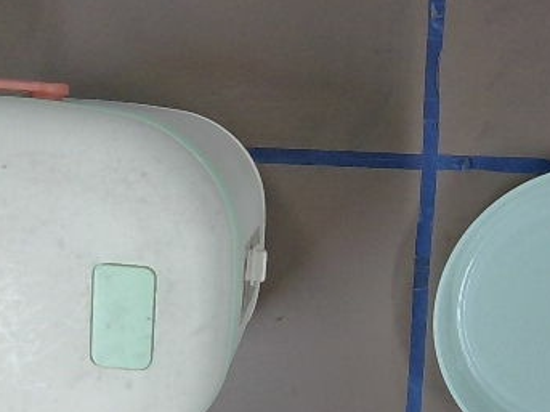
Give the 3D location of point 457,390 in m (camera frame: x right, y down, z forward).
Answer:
(0.119, 0.120, 0.475)

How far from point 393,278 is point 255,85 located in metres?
0.155

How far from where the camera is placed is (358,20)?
1.540 ft

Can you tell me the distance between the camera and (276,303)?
0.505m

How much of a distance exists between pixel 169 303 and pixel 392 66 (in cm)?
23.2

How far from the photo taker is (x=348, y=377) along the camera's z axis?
50.7 cm

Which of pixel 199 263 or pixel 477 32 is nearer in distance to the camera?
pixel 199 263

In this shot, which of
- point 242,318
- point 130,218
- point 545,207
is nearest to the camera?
point 130,218

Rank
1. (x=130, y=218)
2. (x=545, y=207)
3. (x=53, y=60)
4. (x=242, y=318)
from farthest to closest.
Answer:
(x=53, y=60)
(x=545, y=207)
(x=242, y=318)
(x=130, y=218)

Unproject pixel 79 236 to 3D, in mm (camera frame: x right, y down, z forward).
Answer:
(-81, 13, 318)

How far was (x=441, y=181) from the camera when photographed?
1.570 feet

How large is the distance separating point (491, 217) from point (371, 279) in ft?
0.295

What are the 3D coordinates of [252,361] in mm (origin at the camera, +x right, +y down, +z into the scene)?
(-15, 107, 514)

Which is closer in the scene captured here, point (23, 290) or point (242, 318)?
point (23, 290)

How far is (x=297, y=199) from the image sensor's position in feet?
1.614

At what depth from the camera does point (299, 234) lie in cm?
49.5

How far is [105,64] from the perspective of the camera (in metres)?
0.494

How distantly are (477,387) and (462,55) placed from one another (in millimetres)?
216

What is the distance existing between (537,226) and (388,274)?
4.01 inches

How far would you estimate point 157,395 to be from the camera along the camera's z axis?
0.331 meters

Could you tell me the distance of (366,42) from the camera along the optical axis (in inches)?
18.54

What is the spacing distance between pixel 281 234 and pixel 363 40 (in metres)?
0.136
